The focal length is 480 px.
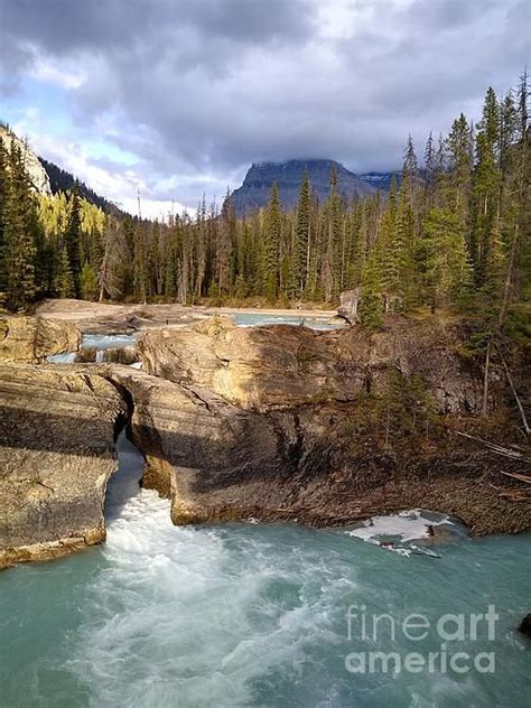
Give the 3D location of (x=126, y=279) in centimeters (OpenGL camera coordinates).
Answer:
(-2080, 1111, -7212)

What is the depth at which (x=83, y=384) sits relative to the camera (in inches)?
607

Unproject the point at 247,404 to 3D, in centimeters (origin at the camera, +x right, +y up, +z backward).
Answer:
(-71, -195, -1853)

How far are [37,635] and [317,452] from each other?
10276mm

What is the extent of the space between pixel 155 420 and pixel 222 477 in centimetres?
301

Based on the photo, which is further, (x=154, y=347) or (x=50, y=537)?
(x=154, y=347)

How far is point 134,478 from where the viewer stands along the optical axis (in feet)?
58.0

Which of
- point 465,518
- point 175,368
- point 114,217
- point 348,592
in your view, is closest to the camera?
point 348,592

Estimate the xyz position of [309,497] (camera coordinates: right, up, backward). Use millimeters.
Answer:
(1505, -4897, -16453)

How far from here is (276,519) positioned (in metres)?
15.9

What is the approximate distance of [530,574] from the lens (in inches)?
533

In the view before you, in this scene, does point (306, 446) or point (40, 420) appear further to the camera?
point (306, 446)

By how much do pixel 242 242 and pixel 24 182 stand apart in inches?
1424

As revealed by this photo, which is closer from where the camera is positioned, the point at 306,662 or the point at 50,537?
the point at 306,662

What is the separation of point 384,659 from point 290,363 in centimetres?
1138

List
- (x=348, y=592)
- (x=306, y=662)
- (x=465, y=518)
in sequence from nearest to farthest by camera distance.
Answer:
1. (x=306, y=662)
2. (x=348, y=592)
3. (x=465, y=518)

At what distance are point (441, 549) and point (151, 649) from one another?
879 cm

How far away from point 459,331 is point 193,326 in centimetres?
1281

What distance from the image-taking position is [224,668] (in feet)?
33.3

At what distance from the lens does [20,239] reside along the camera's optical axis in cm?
4484

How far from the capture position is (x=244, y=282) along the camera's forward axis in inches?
2867

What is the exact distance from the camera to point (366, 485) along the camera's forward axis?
56.2 ft

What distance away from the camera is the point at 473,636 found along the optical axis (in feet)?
36.8
